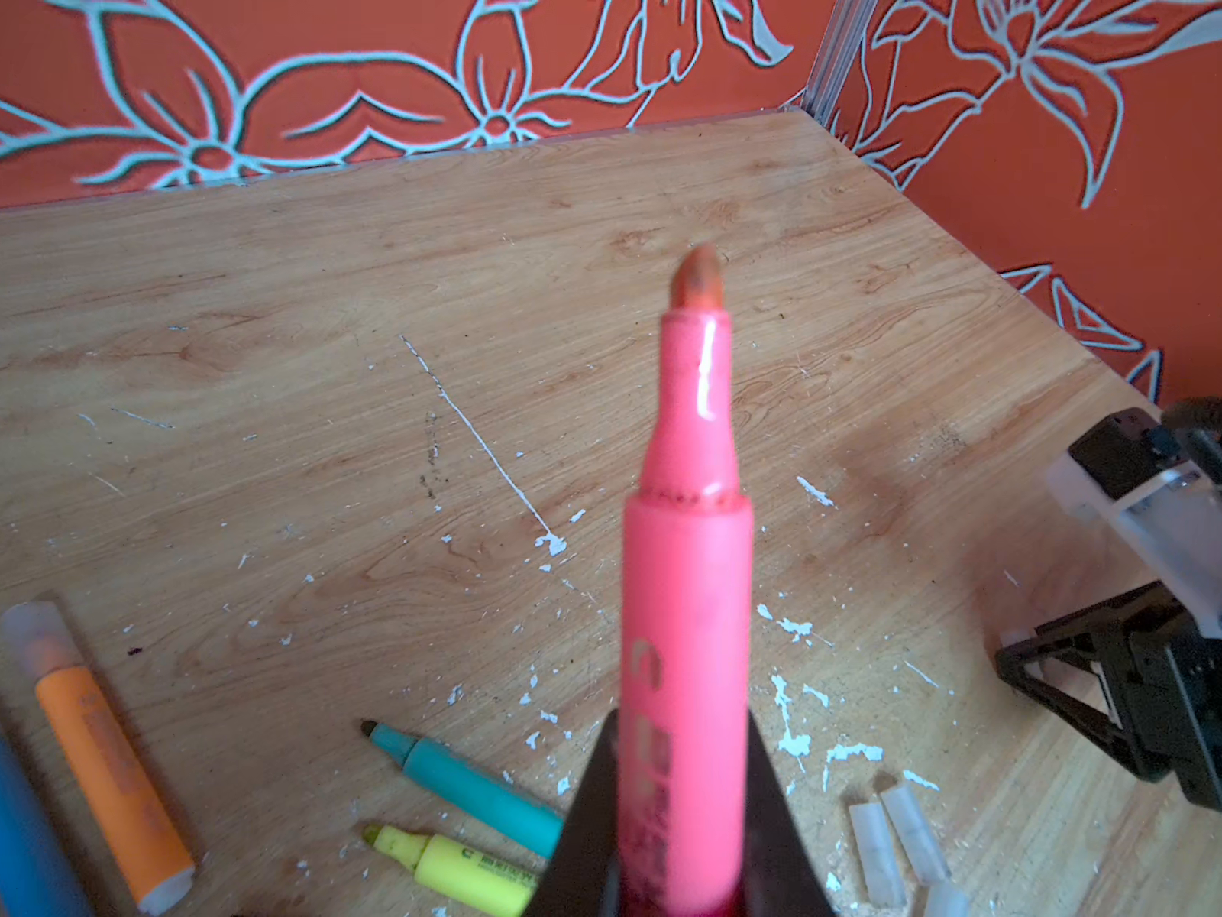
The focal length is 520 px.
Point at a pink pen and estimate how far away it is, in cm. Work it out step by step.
Position in the image: (687, 513)
Edge pixels: (623, 579), (750, 583)
Apparent size = √((750 - 623)² + (583 - 579)²) = 127 px
Actual size ≈ 1.4 cm
Distance = focal length · actual size / apparent size = 520 · 1.4 / 127 = 5.7 cm
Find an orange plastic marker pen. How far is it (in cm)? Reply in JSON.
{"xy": [137, 829], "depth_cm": 19.0}
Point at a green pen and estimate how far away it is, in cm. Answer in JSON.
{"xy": [479, 794], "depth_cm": 21.3}
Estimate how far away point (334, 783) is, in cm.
21.5
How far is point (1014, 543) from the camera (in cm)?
35.9
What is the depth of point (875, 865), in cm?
23.2
